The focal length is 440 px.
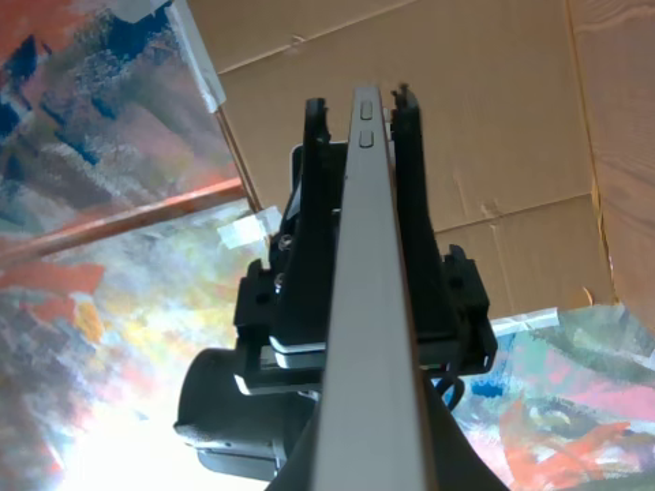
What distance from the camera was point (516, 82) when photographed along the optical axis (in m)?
0.685

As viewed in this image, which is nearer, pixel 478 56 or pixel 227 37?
pixel 478 56

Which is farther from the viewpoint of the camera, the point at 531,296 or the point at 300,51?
the point at 531,296

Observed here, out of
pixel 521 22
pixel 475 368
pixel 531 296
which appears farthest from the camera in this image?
pixel 531 296

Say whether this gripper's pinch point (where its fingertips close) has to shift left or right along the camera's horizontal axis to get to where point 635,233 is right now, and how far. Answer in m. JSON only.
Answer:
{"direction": "right", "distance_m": 0.433}

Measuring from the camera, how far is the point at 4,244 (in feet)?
3.381

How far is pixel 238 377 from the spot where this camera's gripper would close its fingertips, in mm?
92

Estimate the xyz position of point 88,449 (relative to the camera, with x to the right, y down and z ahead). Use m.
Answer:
(-0.625, 0.536, 1.214)

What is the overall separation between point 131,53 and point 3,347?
0.802 metres

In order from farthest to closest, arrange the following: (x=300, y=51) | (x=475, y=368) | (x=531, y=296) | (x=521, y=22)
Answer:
(x=531, y=296)
(x=300, y=51)
(x=521, y=22)
(x=475, y=368)

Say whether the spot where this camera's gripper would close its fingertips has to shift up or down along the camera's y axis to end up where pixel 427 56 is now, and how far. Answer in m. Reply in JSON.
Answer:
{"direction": "up", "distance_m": 0.341}

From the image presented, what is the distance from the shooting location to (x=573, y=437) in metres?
0.918

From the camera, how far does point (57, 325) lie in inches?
42.64

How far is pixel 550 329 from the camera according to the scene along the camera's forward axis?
0.839 metres

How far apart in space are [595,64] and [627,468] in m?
0.864

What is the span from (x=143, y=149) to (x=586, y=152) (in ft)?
2.632

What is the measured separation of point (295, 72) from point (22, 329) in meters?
0.899

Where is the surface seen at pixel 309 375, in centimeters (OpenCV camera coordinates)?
(-0.7, 4.9, 16.9)

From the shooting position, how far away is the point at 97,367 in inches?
43.53

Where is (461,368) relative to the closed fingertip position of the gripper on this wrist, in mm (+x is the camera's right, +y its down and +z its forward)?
(43, 13, 70)

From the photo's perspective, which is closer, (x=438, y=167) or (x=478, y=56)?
(x=478, y=56)

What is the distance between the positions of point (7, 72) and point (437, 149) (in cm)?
83.3

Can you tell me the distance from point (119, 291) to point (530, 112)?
90.5 centimetres

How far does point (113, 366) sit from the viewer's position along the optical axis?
109.4 centimetres

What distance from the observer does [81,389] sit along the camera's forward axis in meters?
1.140

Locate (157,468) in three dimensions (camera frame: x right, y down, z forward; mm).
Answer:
(-438, 580, 1187)

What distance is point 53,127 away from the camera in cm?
91.2
